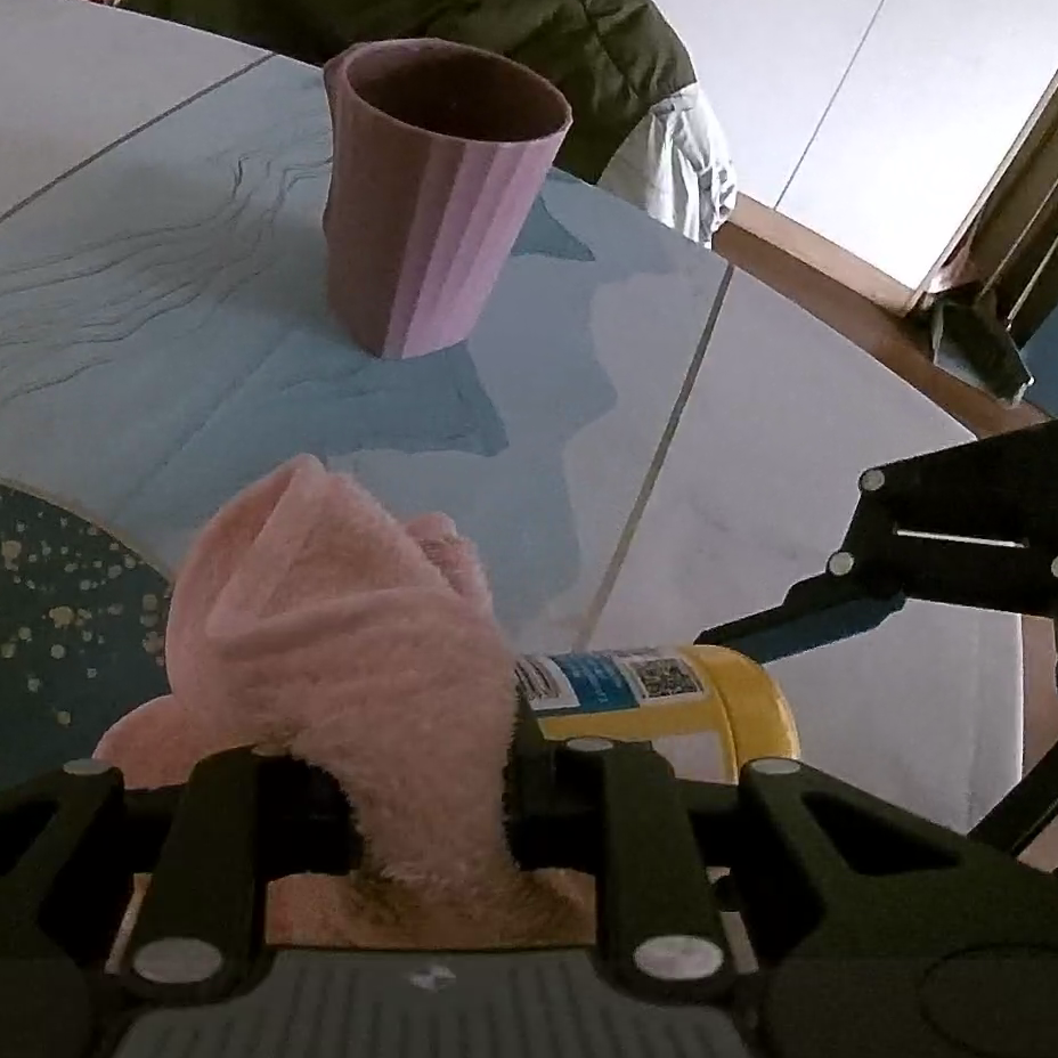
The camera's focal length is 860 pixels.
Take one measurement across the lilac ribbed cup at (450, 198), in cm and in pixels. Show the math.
True size ≈ 7.1 cm
Endpoints: (328, 198), (535, 198)
Size in pixels = 535 - 328 = 207 px
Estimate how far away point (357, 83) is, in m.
0.268
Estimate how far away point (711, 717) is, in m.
0.186
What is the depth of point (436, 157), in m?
0.243
